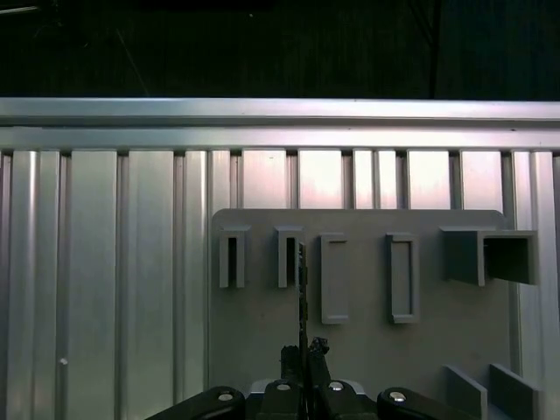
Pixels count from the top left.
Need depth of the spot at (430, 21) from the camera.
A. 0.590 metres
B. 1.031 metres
B.

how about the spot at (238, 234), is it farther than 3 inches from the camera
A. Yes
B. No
A.

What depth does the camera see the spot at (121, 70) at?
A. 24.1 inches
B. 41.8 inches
B.

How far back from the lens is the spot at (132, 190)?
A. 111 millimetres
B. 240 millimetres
B.

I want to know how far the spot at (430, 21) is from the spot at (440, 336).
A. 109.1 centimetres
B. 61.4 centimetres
A.

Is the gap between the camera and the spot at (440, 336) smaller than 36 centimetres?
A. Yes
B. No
A.

